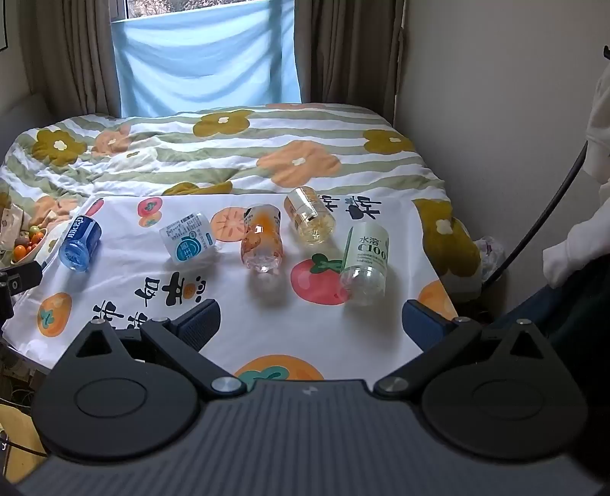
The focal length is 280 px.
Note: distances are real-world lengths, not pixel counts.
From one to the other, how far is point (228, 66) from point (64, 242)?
1.428 m

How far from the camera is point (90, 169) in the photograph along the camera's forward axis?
0.954 metres

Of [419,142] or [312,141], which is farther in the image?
[419,142]

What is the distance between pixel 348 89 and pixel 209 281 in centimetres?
141.6

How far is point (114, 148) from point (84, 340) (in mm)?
1380

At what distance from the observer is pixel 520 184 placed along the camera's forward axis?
2.158 ft

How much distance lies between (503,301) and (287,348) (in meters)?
0.789

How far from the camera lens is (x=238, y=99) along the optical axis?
1536 mm

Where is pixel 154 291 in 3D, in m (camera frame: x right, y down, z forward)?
(-0.232, 0.086, 0.379)

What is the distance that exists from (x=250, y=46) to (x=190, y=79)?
0.403 meters

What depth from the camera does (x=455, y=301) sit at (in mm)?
652

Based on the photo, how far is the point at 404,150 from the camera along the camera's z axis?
1.009 m

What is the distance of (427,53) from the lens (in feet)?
3.303

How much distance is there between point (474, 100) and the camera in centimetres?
80.1

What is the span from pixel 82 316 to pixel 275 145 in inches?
35.01

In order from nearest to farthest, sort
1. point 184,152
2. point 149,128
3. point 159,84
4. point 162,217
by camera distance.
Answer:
1. point 162,217
2. point 184,152
3. point 149,128
4. point 159,84

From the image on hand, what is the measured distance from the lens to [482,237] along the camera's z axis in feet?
2.845

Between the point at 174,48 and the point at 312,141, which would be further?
the point at 174,48

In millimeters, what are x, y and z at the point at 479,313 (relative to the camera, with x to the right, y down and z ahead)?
(570, 264, 801)

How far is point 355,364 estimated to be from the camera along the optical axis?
318mm

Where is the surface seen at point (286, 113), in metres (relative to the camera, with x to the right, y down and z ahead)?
(-0.098, -0.558, 1.232)

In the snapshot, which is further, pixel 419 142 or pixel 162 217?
pixel 419 142

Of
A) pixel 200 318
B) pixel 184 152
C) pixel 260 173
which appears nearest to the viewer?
pixel 200 318
